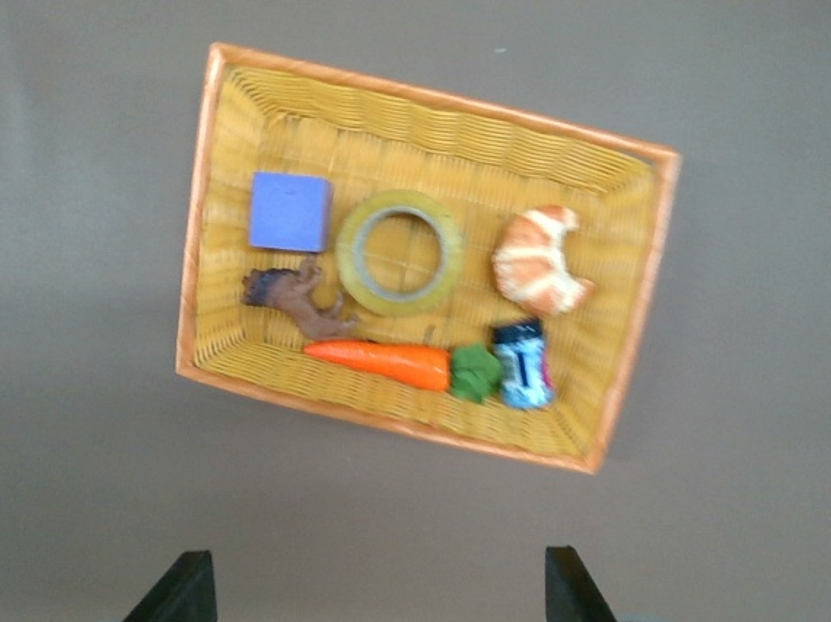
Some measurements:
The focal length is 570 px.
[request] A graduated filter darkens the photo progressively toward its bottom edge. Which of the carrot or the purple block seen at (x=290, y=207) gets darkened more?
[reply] the carrot
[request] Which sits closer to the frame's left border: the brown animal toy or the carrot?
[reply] the brown animal toy
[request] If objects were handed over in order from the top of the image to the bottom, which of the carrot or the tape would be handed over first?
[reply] the tape
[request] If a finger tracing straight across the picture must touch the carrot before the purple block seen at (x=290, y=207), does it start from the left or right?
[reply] right
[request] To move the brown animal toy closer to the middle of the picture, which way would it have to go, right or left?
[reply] right
